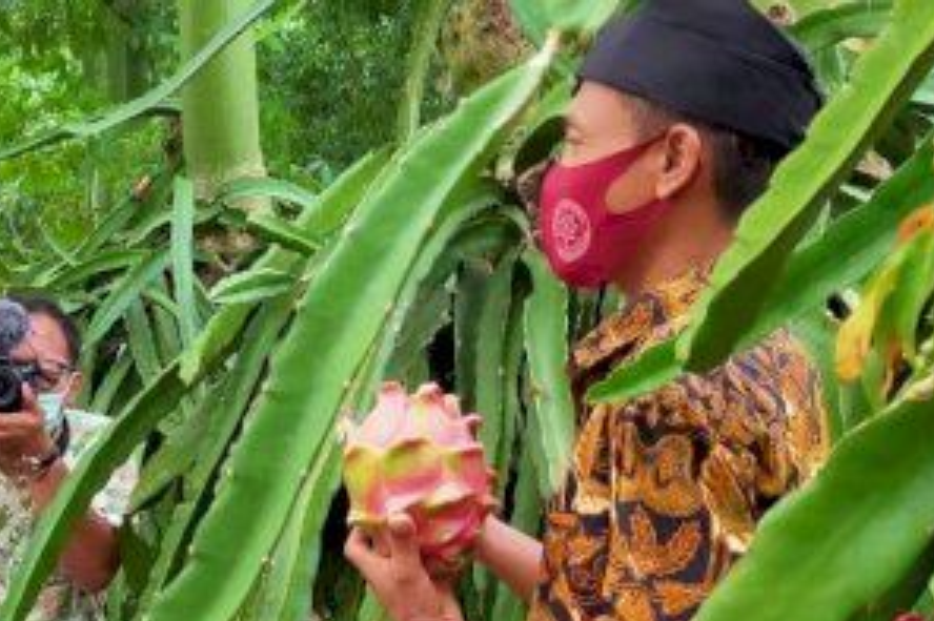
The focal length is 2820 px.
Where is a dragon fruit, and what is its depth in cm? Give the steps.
Pixel: (418, 471)
Endpoints: (377, 398), (465, 553)
Size in the image = √((465 − 377)² + (553 − 398)²) = 178 px
True size ≈ 13.6 cm
Depth = focal length × true size ÷ size in the image = 2820 × 13.6 ÷ 178 = 215.5 cm
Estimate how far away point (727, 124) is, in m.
2.184
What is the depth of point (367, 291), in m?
1.753
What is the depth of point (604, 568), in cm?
220.9
